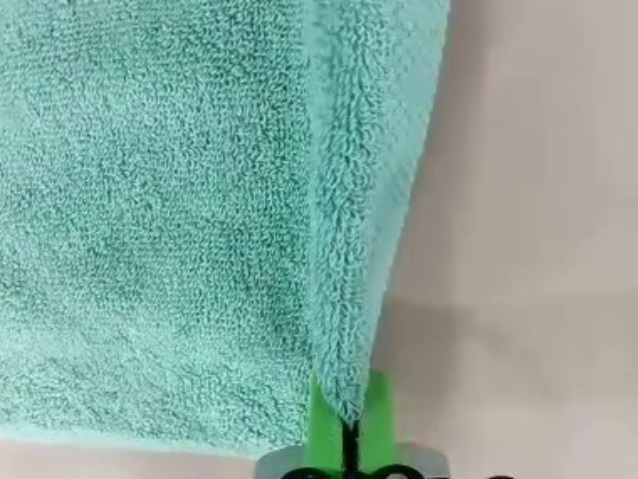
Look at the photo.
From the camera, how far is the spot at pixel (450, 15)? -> Approximately 12.9 cm.
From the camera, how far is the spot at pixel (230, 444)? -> Approximately 17.3 cm.
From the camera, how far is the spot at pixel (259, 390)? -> Approximately 16.3 cm.
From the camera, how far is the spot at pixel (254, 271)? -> Approximately 15.0 cm.
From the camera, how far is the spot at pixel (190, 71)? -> Approximately 13.1 cm.
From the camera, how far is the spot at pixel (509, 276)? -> Approximately 15.2 cm.
